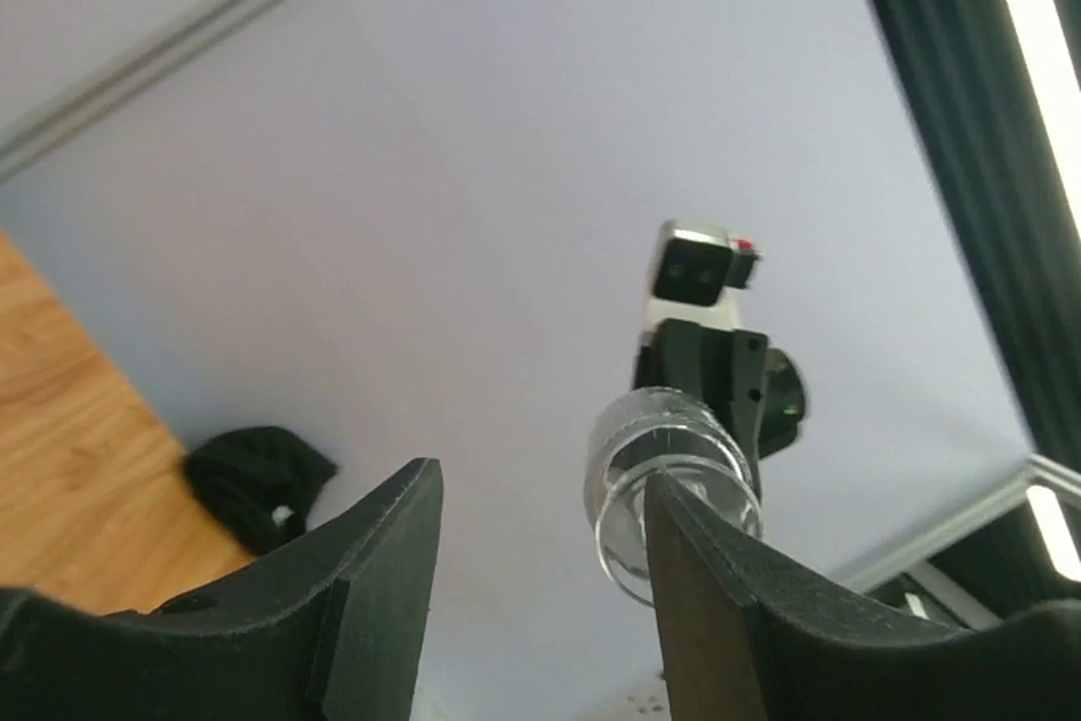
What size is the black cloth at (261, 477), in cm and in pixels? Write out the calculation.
Physical span ~ 14.0 cm
Edges: (219, 435), (305, 521)
Apparent span = sqrt((305 - 219)**2 + (521 - 435)**2) = 122 px
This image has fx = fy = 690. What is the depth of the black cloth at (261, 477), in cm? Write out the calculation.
Depth = focal length * physical span / apparent span = 690 * 14.0 / 122 = 79.2 cm
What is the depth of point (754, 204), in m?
0.826
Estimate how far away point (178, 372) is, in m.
0.808
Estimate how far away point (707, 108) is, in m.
0.788
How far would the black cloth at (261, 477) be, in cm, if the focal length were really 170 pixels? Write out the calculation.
Depth = focal length * physical span / apparent span = 170 * 14.0 / 122 = 19.5 cm
